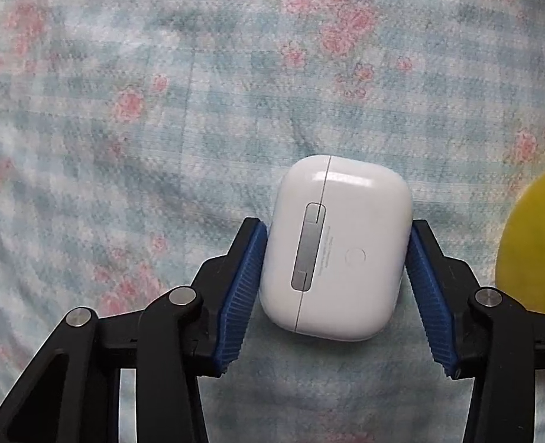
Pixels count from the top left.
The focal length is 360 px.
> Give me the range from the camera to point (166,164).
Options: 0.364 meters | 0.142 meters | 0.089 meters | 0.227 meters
0.142 meters
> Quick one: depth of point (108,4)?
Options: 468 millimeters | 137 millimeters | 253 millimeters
137 millimeters
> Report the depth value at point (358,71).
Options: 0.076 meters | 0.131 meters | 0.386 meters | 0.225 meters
0.131 meters
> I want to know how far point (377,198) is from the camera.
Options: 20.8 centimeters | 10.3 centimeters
10.3 centimeters
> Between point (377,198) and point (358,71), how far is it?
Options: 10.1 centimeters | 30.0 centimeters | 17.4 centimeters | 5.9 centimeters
5.9 centimeters
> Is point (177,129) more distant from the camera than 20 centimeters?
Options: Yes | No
No
